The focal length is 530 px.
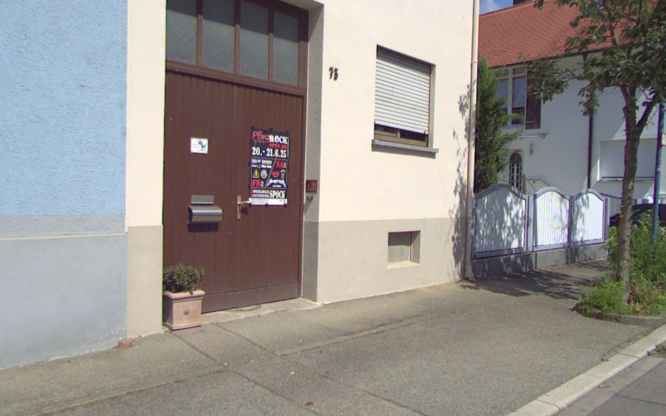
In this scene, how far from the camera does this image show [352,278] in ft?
22.7

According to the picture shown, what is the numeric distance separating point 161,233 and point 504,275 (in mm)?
6694

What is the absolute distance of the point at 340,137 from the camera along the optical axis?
669 cm

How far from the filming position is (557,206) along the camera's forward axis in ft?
38.5

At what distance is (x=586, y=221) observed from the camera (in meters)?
12.9

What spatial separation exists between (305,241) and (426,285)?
242 cm

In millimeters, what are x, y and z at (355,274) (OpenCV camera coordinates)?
(277, 827, 6966)

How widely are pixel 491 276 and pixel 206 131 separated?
5.95 meters

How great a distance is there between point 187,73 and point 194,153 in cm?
79

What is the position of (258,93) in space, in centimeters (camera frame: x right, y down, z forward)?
(-85, -126, 598)

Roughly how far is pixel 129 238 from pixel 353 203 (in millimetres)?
3136

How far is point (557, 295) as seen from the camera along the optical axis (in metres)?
8.24

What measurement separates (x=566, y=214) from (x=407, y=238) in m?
5.56

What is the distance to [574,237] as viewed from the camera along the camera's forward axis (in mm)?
12384

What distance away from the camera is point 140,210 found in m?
4.68

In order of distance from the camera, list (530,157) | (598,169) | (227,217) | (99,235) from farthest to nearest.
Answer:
(530,157) > (598,169) > (227,217) > (99,235)

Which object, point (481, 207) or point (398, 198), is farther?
point (481, 207)

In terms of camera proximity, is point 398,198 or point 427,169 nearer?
point 398,198

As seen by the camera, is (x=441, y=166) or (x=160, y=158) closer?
(x=160, y=158)

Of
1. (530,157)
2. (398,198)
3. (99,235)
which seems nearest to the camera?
(99,235)

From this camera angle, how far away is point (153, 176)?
4.76 metres

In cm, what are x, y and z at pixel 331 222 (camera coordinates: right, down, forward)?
(-2, 18, 661)

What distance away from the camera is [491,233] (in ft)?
32.1
